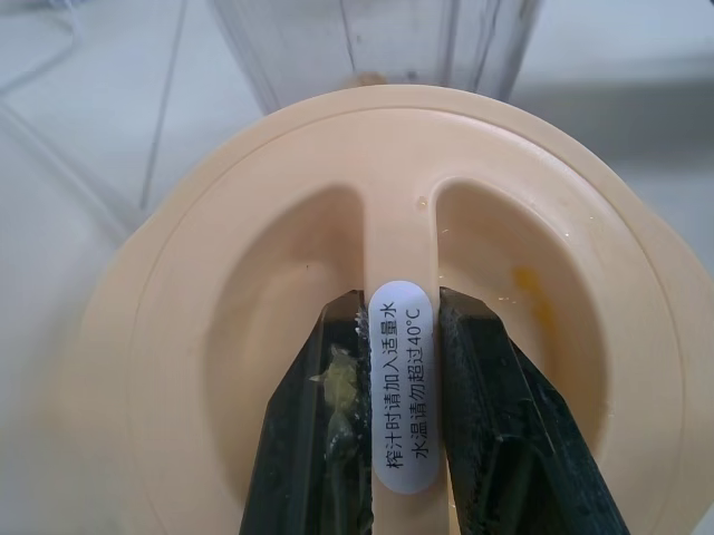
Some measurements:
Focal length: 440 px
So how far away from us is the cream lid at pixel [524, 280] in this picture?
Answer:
10.8 cm
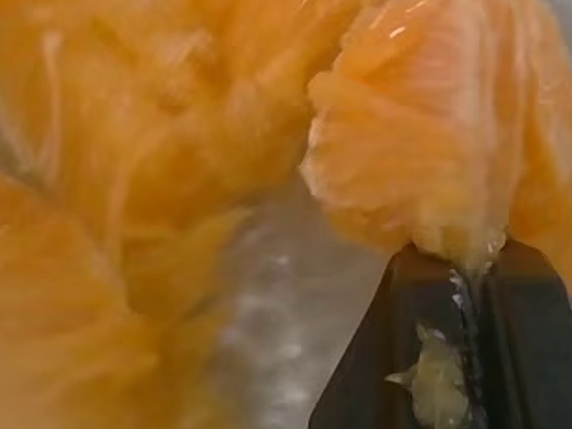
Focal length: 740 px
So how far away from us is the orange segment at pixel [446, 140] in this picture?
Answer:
8.9 cm
